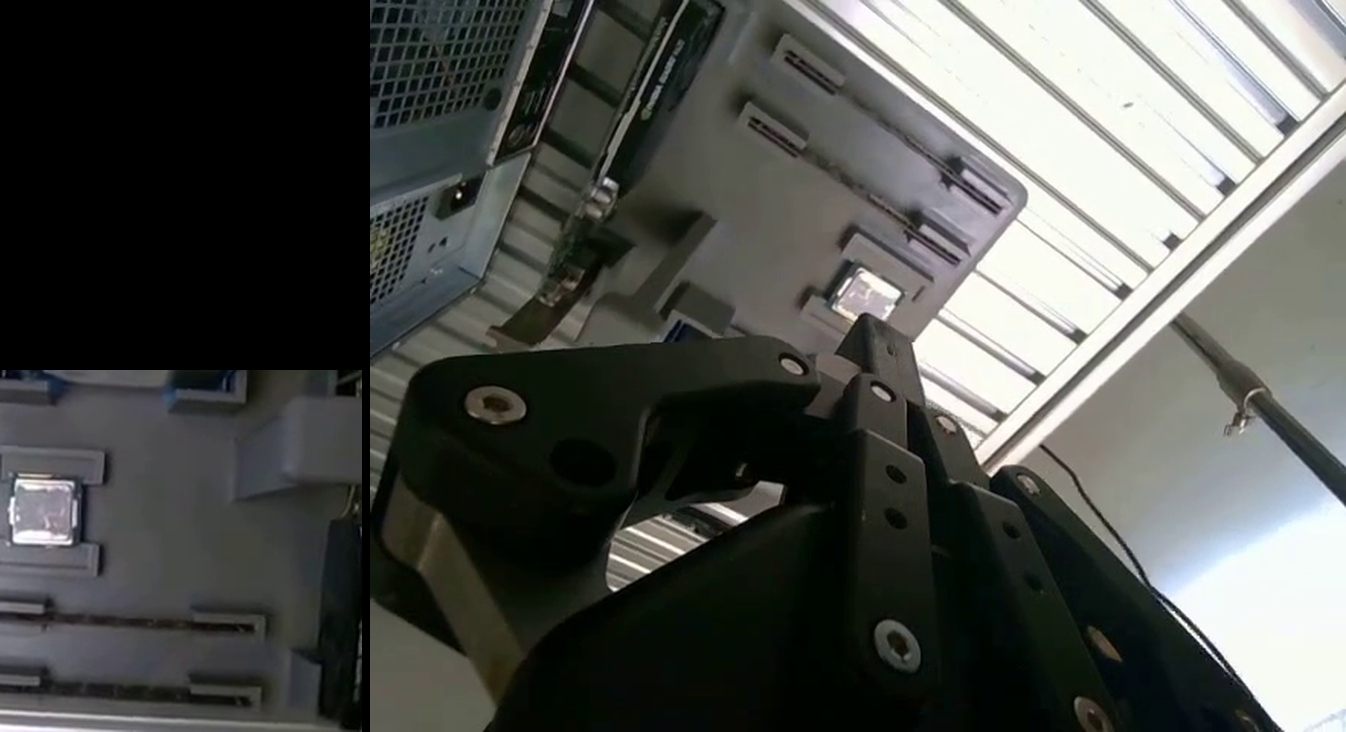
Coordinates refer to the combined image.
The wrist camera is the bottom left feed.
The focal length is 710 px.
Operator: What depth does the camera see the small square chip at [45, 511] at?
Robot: roughly 353 mm
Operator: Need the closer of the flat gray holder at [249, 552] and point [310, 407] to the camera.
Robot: point [310, 407]
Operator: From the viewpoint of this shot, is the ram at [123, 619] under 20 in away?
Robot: yes
